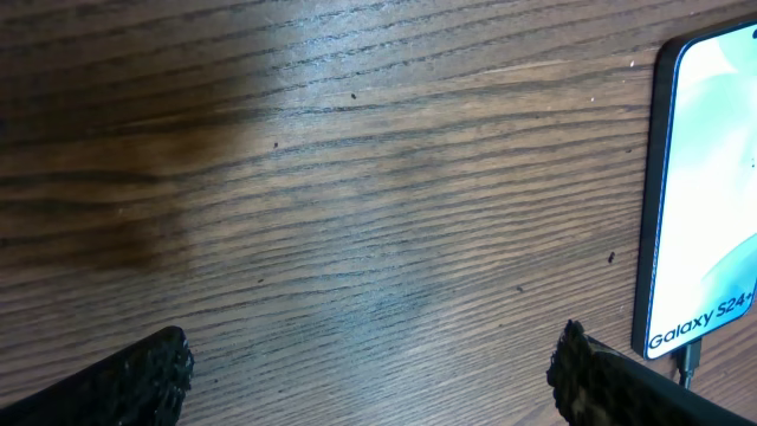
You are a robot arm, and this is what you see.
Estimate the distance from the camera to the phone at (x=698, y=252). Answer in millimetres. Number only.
177

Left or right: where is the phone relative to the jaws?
right

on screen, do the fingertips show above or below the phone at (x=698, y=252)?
below

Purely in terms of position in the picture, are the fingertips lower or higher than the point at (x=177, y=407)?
higher

